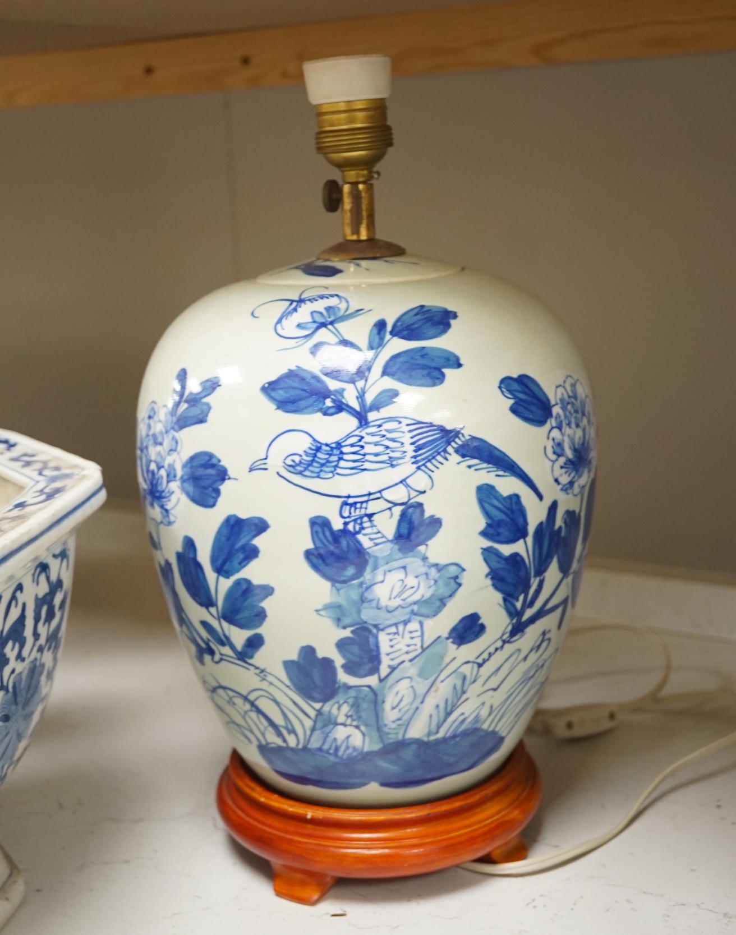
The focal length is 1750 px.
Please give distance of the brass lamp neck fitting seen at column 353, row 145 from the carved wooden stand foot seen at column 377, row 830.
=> 13.3 inches
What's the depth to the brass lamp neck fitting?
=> 34.0 inches
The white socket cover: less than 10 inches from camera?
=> no
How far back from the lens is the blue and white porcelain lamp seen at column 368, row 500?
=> 31.3 inches
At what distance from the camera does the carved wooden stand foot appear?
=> 34.1 inches
